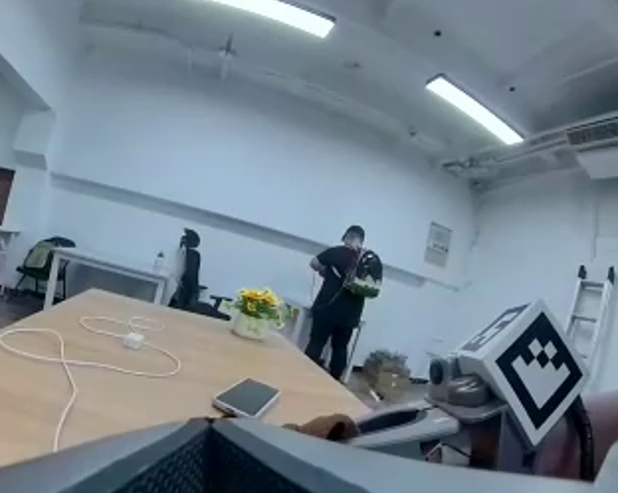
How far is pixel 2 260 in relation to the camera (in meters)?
2.15

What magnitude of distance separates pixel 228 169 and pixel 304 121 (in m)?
1.09

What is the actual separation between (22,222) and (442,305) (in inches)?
217.87

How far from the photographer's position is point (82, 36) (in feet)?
7.84

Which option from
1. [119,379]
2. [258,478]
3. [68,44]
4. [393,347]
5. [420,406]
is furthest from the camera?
[393,347]

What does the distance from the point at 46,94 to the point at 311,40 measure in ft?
9.00

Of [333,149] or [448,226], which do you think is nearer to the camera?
[333,149]

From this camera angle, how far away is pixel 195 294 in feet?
8.65

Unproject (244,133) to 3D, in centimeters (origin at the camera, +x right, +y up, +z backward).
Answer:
(-67.7, 129.8, -328.5)

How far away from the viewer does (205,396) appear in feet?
1.49

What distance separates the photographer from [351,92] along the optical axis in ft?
11.07

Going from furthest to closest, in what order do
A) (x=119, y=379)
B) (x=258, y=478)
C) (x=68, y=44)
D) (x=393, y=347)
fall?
1. (x=393, y=347)
2. (x=68, y=44)
3. (x=119, y=379)
4. (x=258, y=478)

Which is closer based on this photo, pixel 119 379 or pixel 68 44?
pixel 119 379

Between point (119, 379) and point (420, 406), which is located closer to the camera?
point (420, 406)

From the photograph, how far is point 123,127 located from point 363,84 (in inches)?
108.56

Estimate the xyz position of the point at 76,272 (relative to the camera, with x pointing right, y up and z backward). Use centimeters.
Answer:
(-249.9, -24.4, -258.4)

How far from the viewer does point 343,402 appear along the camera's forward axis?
2.119 ft

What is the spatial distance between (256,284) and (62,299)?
2227 millimetres

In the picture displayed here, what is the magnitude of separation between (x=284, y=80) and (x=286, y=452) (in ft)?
12.13

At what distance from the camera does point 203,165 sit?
3112mm

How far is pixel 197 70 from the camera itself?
3081 mm

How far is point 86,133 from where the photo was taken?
261.0cm

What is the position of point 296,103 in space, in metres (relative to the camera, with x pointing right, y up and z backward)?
(-0.089, 1.712, -3.525)
